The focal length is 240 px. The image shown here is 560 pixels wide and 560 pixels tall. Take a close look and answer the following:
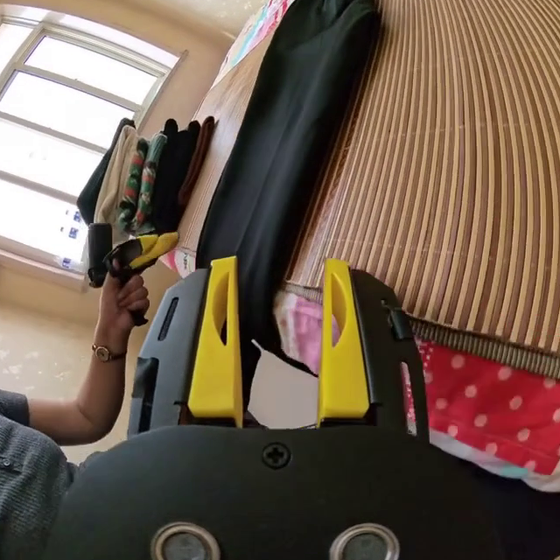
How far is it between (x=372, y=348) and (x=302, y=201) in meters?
0.215

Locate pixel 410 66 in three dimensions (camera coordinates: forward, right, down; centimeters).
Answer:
(18.0, 14.5, -22.9)

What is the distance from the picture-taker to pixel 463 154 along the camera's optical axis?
0.136m

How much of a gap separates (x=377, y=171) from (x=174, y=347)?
0.211 metres

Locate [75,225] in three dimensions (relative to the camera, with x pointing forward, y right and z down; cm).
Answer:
(139.7, -151.2, -38.2)

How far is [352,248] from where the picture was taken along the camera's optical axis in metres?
0.200

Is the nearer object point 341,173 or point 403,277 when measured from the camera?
point 403,277

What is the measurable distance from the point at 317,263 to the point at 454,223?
12.4 centimetres

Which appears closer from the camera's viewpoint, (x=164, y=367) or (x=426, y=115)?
(x=164, y=367)

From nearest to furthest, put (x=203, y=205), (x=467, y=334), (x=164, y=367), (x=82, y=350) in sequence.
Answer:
(x=164, y=367) → (x=467, y=334) → (x=203, y=205) → (x=82, y=350)

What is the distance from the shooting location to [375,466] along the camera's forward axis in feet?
0.141

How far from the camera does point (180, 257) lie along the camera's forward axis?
22.80 inches

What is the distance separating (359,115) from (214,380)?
0.289 meters

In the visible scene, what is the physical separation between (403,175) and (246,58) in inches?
42.02

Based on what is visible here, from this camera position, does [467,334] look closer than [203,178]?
Yes

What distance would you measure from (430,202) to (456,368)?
11.6 centimetres

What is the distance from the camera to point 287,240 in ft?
0.871

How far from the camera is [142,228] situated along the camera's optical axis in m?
0.703

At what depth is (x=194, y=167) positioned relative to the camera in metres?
0.720

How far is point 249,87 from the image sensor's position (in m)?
0.561

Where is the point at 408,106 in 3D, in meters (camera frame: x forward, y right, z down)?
(0.180, 0.126, -0.166)

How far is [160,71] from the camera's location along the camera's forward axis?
145.3 centimetres

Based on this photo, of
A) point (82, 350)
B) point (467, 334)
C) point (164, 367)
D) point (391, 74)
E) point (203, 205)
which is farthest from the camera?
point (82, 350)
